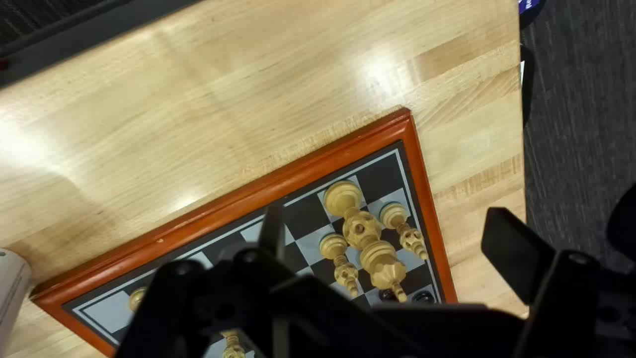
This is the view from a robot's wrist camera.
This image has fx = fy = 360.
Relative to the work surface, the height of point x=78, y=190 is 0 cm.
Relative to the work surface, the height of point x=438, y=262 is 2 cm.
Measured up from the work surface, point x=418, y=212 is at 2 cm.
